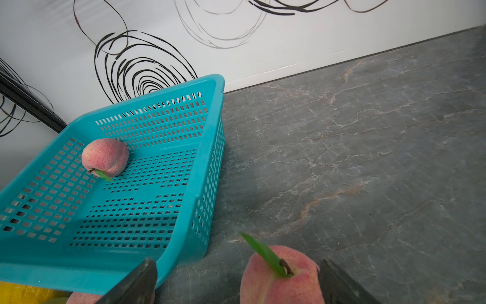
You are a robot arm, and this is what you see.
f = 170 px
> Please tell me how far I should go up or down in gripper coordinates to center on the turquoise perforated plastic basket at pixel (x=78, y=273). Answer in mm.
down: 48
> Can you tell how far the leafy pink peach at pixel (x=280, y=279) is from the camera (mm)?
123
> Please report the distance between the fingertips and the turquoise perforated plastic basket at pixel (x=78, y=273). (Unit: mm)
131
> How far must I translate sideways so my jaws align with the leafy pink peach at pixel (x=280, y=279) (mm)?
right: 30
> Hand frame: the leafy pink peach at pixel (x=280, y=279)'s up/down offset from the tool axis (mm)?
down: 44
